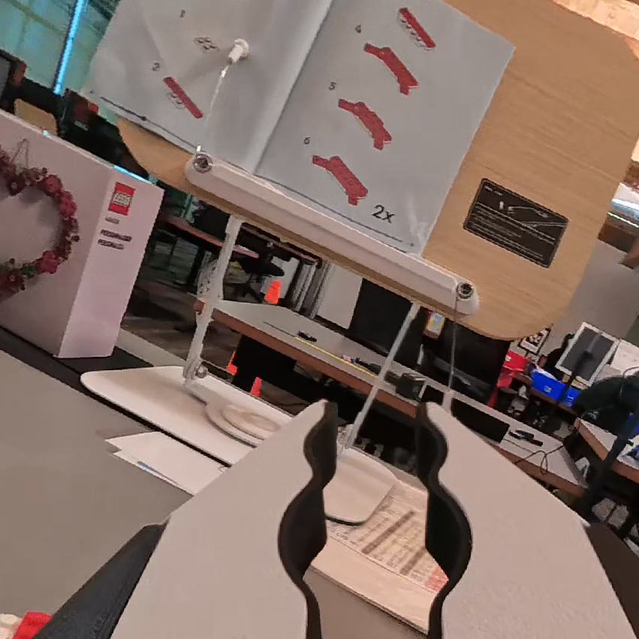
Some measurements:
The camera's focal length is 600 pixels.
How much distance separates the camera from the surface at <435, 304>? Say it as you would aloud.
four hundred thirty-one millimetres
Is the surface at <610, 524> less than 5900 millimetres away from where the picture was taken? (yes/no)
yes
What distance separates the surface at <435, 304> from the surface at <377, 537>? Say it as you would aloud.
one hundred sixty-six millimetres
